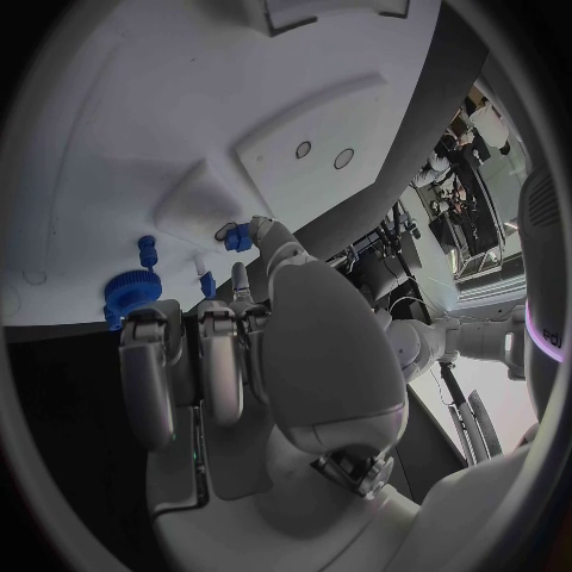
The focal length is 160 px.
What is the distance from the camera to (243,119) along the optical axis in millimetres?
64

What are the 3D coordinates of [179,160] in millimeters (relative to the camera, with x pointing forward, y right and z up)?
(63, -52, 51)

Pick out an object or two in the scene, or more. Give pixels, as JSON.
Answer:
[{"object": "blue gear", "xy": [123, 292]}]

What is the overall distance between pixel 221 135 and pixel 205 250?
0.098 m

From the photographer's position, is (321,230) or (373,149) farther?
(321,230)

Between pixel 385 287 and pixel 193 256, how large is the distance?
165.3 centimetres

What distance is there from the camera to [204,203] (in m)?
0.094

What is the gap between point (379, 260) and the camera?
4.657 ft

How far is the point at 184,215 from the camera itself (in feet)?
0.297

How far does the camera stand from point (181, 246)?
0.121 metres

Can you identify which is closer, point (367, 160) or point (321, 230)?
point (367, 160)

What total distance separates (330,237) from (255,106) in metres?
0.344

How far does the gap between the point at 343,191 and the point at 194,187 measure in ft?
0.562

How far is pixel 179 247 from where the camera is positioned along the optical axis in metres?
0.120

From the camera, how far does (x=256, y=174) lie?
9.7 cm

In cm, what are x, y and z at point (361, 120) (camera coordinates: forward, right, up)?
(8.8, 6.0, 9.9)

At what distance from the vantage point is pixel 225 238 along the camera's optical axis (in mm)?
136

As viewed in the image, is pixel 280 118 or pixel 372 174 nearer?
pixel 280 118
